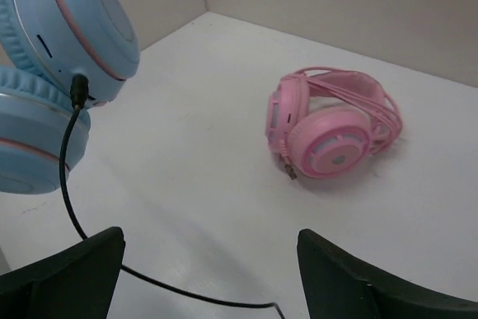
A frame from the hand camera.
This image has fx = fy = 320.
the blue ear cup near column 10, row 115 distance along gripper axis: 2.2 in
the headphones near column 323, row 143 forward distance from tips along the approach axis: 8.5 in
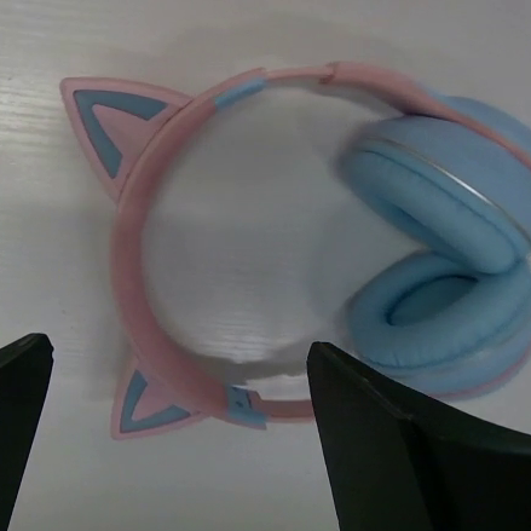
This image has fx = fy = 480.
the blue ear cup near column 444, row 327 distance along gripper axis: 1.8 in
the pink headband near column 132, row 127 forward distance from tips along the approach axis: 3.8 in
